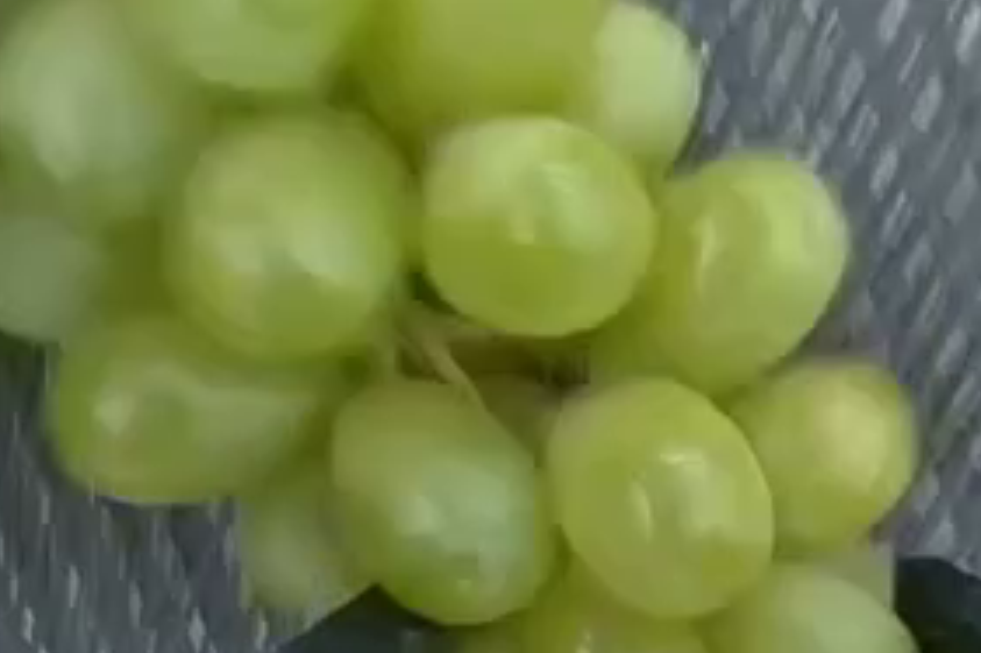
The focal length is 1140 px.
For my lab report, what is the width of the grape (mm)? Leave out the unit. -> 18
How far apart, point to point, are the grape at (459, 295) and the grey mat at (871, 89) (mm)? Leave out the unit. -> 65
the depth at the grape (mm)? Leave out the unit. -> 85
